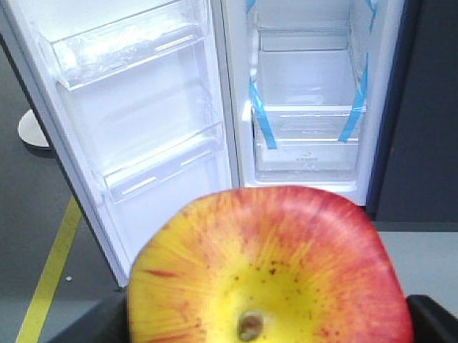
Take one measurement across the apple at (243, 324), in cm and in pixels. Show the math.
Real size ~ 5.8 cm
Opposite edges: (130, 331), (409, 316)
Apparent size = sqrt((409 - 130)**2 + (331 - 316)**2) = 279 px
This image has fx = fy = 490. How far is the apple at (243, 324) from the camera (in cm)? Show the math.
Depth = focal length * real size / apparent size = 490 * 5.8 / 279 = 10.2 cm
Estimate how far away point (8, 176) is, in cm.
162.4
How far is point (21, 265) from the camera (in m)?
1.385
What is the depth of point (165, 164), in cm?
103.9
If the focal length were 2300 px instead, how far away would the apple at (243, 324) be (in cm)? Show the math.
Depth = focal length * real size / apparent size = 2300 * 5.8 / 279 = 47.8 cm
